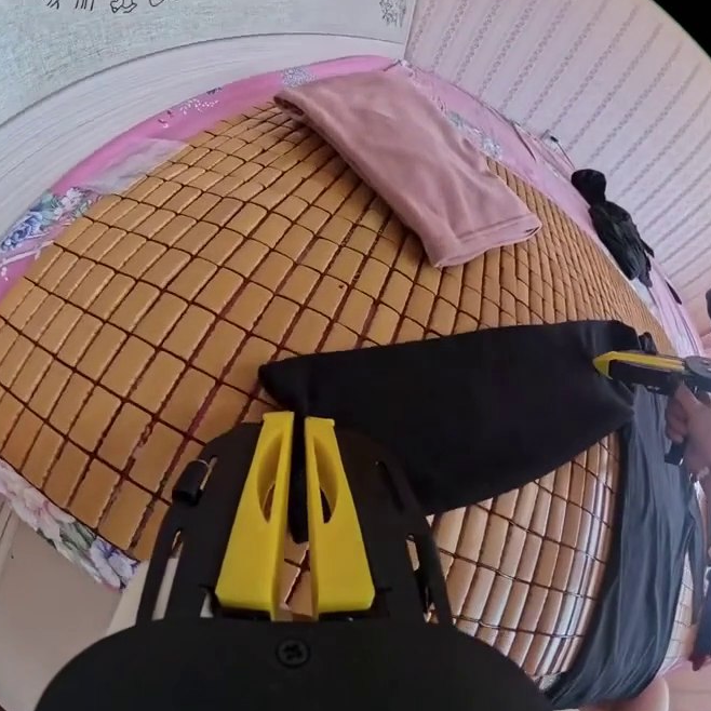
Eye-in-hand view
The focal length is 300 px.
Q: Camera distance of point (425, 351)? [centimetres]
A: About 23 centimetres
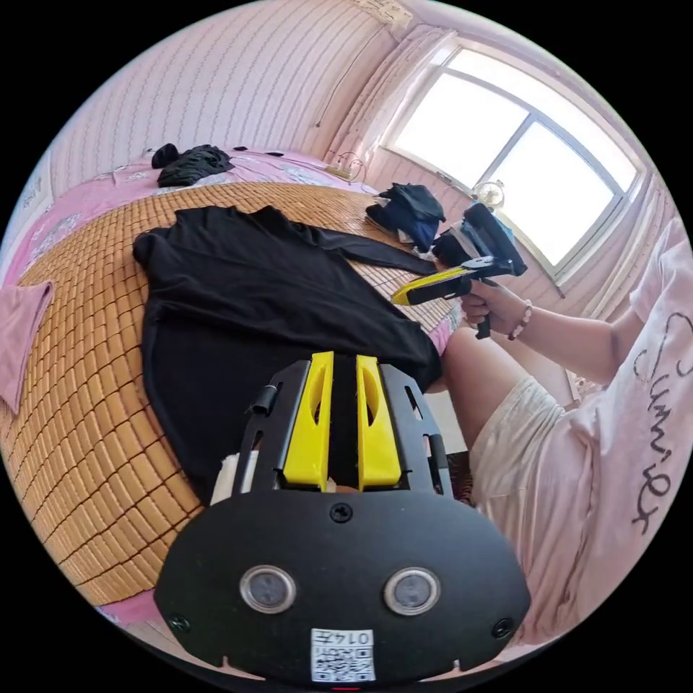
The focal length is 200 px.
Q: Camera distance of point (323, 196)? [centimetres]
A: About 69 centimetres
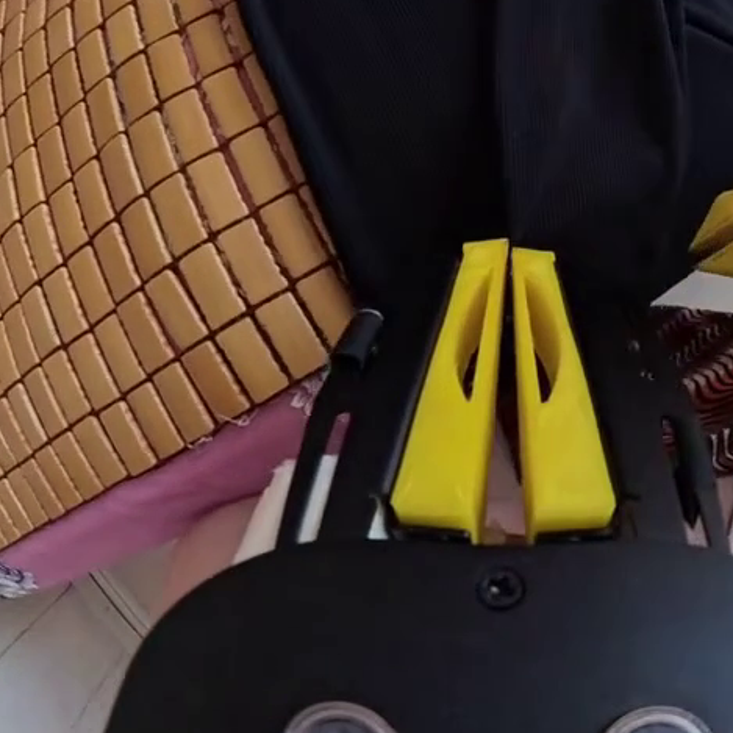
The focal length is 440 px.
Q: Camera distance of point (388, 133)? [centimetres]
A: About 20 centimetres
